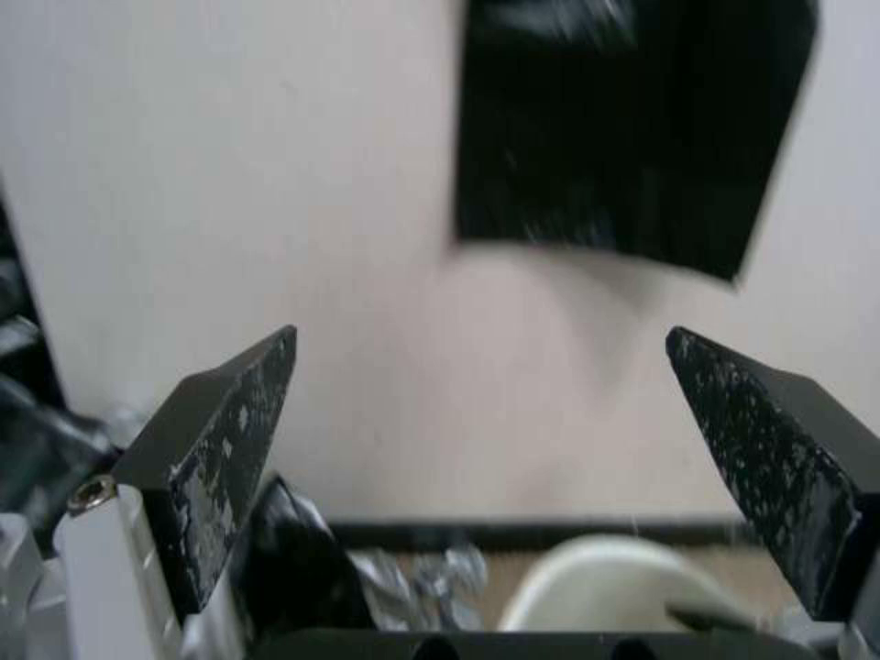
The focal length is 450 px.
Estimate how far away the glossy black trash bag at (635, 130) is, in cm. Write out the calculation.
True size ~ 29.1 cm
Opposite edges: (460, 120), (780, 140)
Size in pixels = sqrt((780 - 460)**2 + (140 - 120)**2) = 321 px
Distance from the camera = focal length * true size / size in pixels = 450 * 29.1 / 321 = 40.8 cm
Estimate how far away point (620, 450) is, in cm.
63.1
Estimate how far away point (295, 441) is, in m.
0.582
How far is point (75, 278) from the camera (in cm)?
47.1
